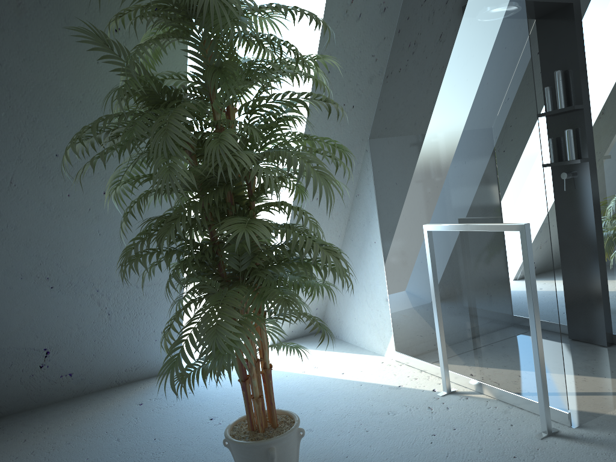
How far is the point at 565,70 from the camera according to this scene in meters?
3.00

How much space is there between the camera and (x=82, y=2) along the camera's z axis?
2098mm

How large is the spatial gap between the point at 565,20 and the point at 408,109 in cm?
105

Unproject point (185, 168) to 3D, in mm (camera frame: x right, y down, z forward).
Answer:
(-357, -183, 1555)

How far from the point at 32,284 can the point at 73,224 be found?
0.42 metres

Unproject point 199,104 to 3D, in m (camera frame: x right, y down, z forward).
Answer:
(-0.34, -0.40, 1.69)

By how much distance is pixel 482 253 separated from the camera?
249 cm

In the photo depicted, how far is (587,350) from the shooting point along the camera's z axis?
3.04 meters

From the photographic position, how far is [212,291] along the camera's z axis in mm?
1866

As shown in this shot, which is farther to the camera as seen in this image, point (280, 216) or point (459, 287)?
point (280, 216)

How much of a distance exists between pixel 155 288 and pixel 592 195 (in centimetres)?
256

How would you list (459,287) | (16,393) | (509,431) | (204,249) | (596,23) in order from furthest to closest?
(16,393)
(596,23)
(459,287)
(509,431)
(204,249)

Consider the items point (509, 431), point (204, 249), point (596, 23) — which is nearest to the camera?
point (204, 249)

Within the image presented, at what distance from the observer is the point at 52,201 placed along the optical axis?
8.36ft

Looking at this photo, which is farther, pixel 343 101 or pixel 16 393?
pixel 16 393

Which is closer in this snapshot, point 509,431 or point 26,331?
point 509,431

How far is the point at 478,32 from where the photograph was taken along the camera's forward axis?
2.30 meters

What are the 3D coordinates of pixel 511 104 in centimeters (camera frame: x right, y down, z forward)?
(84, -52, 221)

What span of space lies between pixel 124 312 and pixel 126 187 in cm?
136

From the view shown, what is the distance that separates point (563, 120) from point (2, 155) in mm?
2910

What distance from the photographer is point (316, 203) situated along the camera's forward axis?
333 cm

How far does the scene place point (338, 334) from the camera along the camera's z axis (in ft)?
12.9

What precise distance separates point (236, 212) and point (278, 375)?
171 centimetres
